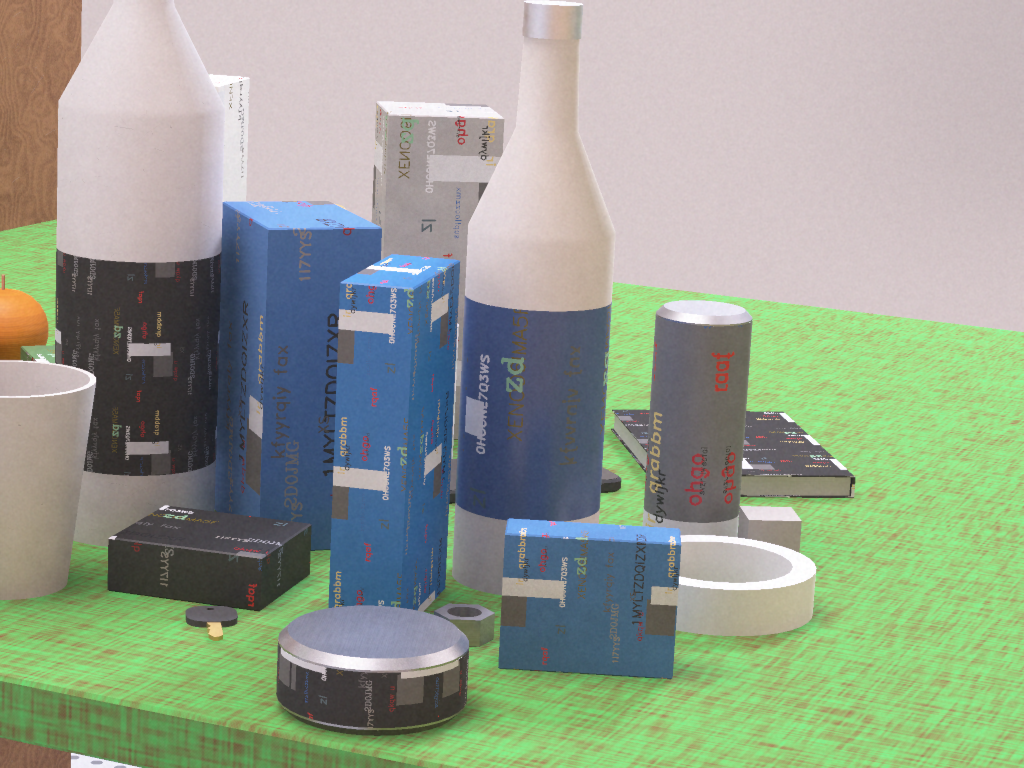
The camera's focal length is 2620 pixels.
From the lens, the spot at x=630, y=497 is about 1.56 meters away.
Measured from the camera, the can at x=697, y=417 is 1.42 meters away.
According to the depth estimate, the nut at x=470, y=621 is 1.26 meters from the camera.
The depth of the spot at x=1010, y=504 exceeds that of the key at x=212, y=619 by 0.31 meters.
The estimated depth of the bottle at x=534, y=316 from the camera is 1.32 meters.
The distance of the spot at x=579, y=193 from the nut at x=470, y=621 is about 0.22 meters.
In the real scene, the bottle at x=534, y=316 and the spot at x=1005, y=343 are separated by 0.87 meters, point to point.
